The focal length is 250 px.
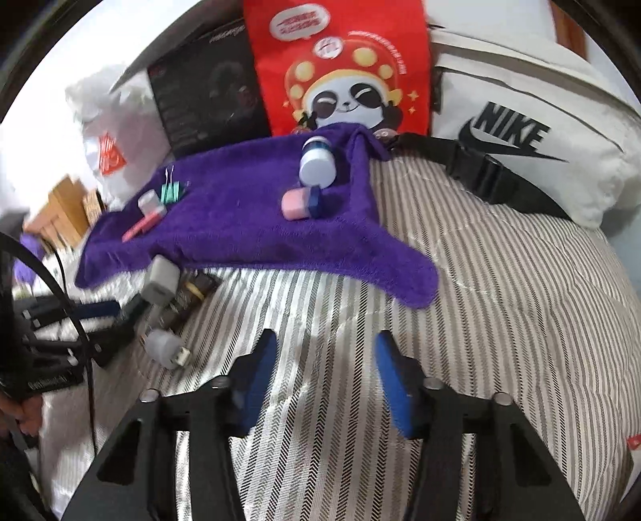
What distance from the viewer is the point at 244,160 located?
12.26 inches

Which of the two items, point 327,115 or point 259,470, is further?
point 327,115

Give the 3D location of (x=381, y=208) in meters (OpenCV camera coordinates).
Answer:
(0.051, -0.058, 0.215)

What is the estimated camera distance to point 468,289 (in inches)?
5.68

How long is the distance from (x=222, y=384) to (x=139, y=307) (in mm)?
156

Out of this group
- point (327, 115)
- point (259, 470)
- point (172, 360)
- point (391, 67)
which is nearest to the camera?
point (259, 470)

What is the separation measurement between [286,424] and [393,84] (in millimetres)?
357

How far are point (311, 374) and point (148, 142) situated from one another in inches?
18.55

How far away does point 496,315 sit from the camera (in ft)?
0.419

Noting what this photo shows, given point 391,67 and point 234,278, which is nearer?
point 234,278

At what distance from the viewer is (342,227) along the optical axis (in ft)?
0.474

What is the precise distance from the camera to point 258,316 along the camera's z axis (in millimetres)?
155

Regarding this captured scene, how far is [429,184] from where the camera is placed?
23.6 cm

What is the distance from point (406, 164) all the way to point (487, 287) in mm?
196

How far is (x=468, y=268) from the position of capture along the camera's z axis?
0.155m

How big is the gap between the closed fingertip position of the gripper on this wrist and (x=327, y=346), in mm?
8

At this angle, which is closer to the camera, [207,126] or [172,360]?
[172,360]

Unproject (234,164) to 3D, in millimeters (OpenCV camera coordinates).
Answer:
(-132, -156, 314)

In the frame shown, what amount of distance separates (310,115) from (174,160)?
295 mm

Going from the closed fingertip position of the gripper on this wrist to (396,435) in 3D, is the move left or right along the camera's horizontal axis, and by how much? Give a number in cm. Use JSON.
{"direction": "right", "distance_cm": 3.3}

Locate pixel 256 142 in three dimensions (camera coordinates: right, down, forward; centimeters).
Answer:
(-9.6, -18.0, 29.8)

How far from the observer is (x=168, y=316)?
5.99 inches

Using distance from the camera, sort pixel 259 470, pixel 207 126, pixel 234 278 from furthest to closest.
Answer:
pixel 207 126
pixel 234 278
pixel 259 470

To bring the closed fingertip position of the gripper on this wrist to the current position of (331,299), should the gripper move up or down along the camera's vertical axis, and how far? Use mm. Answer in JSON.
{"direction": "up", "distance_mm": 19}

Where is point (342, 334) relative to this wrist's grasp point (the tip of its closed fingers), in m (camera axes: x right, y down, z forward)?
(0.009, -0.001, 0.009)

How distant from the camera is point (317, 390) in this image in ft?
0.387

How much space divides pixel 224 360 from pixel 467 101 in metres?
0.355
